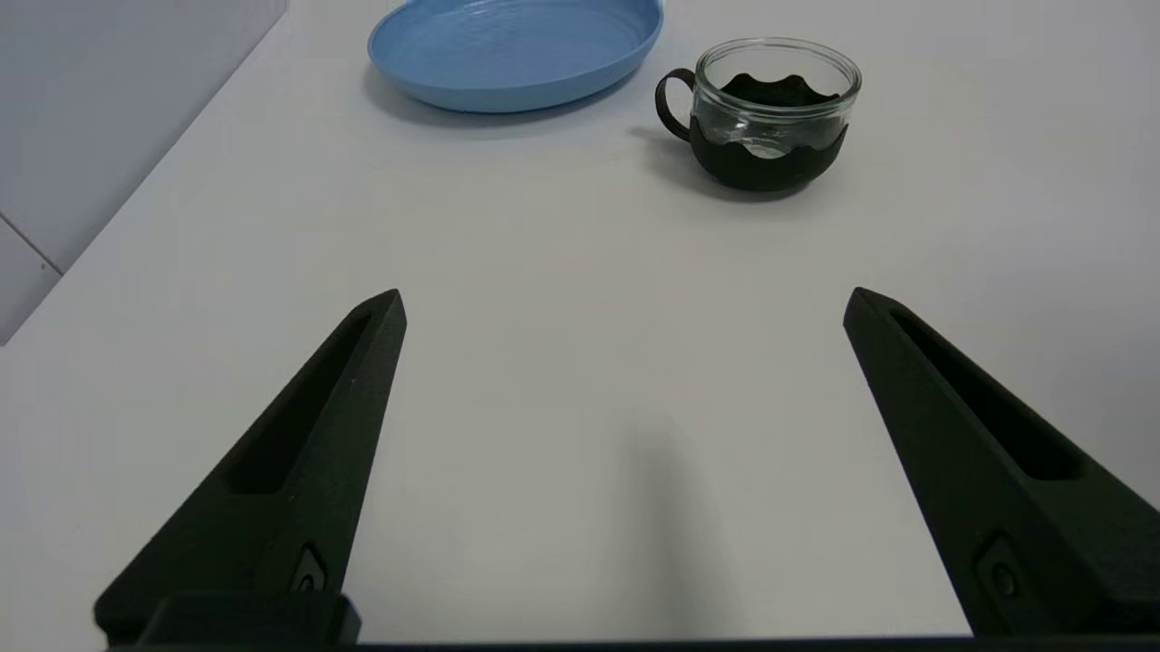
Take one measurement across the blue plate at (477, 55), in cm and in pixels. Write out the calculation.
Physical size: about 18.8 cm
Edges: (370, 56), (645, 56)
Apparent size = 645 - 370 = 275 px
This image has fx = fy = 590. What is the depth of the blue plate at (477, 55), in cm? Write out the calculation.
Distance = focal length * physical size / apparent size = 590 * 18.8 / 275 = 40.3 cm
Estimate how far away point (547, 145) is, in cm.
34.3
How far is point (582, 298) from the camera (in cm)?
25.4
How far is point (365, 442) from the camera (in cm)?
9.6
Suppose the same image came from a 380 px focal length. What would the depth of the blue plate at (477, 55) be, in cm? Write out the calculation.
Distance = focal length * physical size / apparent size = 380 * 18.8 / 275 = 26.0 cm
